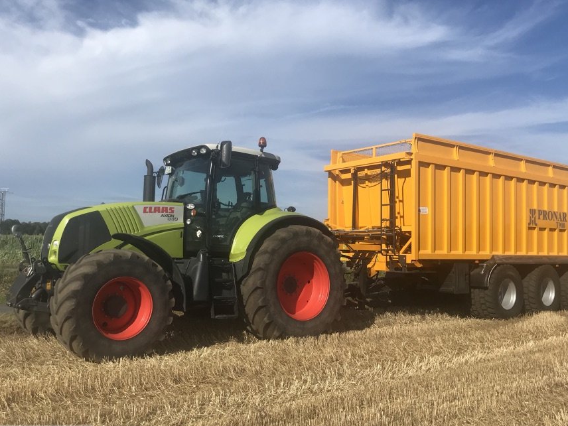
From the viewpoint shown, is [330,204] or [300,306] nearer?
[300,306]

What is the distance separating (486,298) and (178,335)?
16.9 feet

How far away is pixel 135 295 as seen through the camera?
6418 millimetres

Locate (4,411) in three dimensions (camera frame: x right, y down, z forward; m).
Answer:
(-2.13, 1.52, 4.56)

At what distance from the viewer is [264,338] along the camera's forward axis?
23.9ft

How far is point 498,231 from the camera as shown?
10406 mm

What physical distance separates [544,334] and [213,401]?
217 inches

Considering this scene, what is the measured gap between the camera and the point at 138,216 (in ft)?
23.0

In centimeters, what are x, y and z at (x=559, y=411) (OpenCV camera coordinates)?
(211, 152, 449)

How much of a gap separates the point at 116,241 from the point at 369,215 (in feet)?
15.5

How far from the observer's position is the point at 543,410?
14.9ft

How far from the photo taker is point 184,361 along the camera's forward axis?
240 inches

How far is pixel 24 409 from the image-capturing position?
4626 millimetres

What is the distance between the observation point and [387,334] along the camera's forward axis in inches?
314

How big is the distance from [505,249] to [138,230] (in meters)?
6.70

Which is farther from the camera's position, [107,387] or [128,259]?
[128,259]

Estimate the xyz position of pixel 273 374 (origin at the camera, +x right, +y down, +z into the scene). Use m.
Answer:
(-0.10, 1.57, 5.75)

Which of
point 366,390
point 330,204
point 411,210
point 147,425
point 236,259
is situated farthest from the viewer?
point 330,204

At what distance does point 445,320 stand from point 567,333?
1833mm

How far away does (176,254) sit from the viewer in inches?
283

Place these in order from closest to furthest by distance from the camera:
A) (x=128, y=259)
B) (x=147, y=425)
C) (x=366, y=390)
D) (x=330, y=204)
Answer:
(x=147, y=425) → (x=366, y=390) → (x=128, y=259) → (x=330, y=204)

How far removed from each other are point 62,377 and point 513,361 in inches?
182
